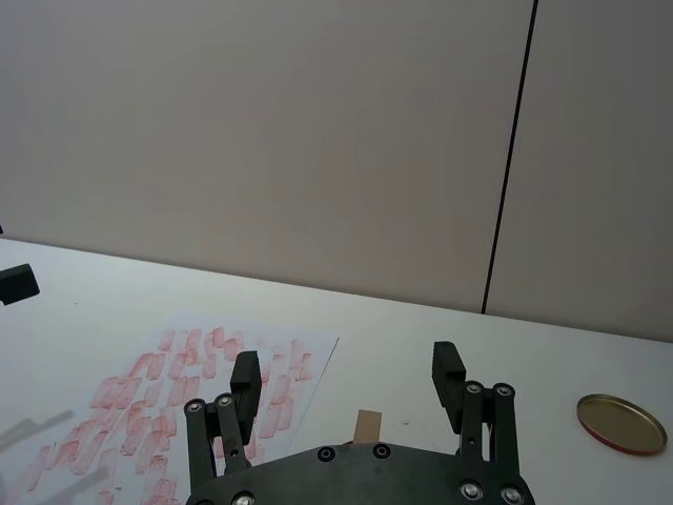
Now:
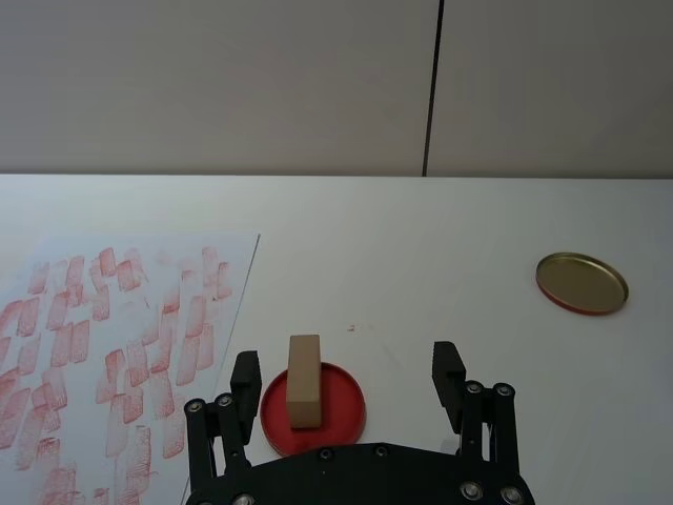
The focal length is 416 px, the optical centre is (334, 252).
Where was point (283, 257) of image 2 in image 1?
[355, 357]
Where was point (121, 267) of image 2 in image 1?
[228, 343]
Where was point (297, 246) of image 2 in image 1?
[367, 351]
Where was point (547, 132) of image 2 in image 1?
[592, 290]
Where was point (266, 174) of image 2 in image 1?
[349, 292]
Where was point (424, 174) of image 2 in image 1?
[483, 311]
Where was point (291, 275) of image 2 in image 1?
[361, 372]
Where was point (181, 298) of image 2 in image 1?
[271, 374]
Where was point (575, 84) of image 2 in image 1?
[615, 255]
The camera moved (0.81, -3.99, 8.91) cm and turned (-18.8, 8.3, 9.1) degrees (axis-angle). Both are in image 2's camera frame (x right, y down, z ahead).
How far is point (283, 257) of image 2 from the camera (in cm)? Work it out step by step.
Same point in image 1: (355, 357)
Lens distortion: small
Without the rotation = (355, 357) rotated by (18.8, -8.3, -9.1) degrees = (300, 219)
Parallax in y = 219 - 257 = -38 px
Pixels from centre = 219 - 252 = -33 px
Depth = (focal length · move down - pixels from centre · move ahead) / parallax = (416 · (-3.99) - (-33) · 8.91) / (-38) = (-1659.84 - (-294.03)) / (-38) = -1365.81 / (-38) = 35.9 cm
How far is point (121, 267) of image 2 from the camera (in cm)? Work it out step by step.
Same point in image 1: (228, 343)
Lens distortion: small
Without the rotation = (228, 343) rotated by (18.8, -8.3, -9.1) degrees = (170, 227)
Parallax in x = 170 - 121 = 49 px
Pixels from centre = 170 - 334 = -164 px
Depth = (focal length · move right - pixels from centre · move ahead) / parallax = (416 · 0.81 - (-164) · 8.91) / 49 = (336.96 - (-1461.24)) / 49 = 1798.2 / 49 = 36.7 cm
